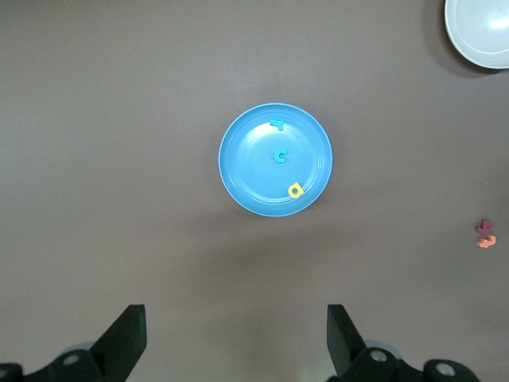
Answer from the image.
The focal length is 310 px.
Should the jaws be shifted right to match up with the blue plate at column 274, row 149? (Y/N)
Y
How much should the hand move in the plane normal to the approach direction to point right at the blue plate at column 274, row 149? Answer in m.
0.041 m right, 0.108 m up
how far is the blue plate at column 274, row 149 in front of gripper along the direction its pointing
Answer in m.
0.396 m
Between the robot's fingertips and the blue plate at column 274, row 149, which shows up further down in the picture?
the robot's fingertips
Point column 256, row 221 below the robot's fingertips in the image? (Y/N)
N
